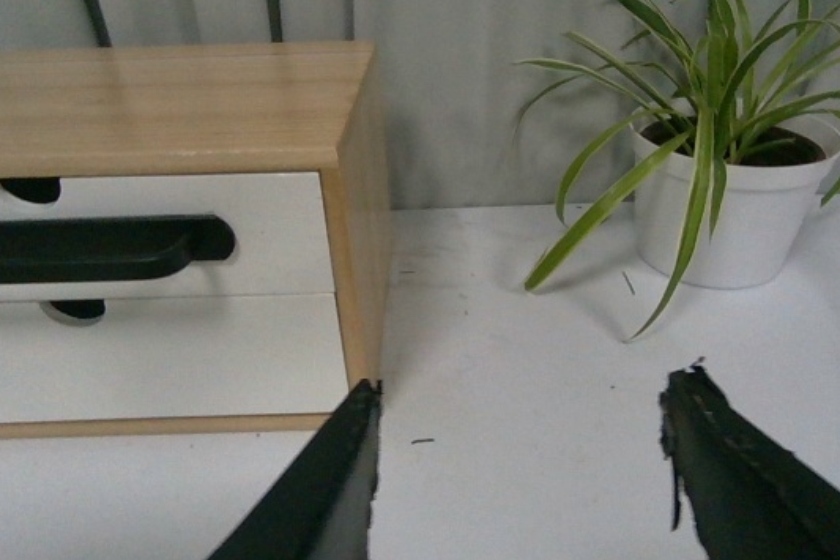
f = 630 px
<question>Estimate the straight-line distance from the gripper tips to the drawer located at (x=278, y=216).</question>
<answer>26.3 cm</answer>
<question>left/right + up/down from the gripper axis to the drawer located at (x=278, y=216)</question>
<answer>9.8 cm left / 8.7 cm down</answer>
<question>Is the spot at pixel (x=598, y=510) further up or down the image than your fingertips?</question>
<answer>down</answer>
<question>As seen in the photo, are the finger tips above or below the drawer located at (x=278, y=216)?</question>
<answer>below</answer>
